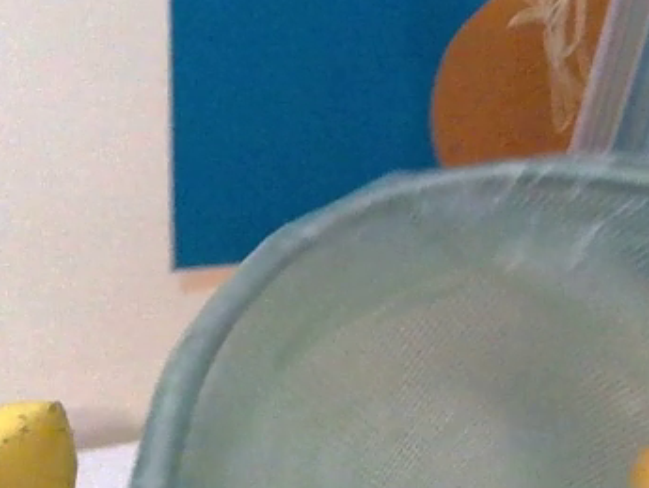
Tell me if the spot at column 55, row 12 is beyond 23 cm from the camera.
yes
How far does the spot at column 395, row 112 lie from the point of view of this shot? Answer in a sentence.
That's 41.5 cm.
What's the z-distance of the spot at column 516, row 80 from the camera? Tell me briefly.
Around 42.5 cm.
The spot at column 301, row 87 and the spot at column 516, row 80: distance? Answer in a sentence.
That's roughly 13.1 cm.
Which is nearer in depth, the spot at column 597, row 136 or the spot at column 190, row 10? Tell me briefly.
Closer: the spot at column 190, row 10
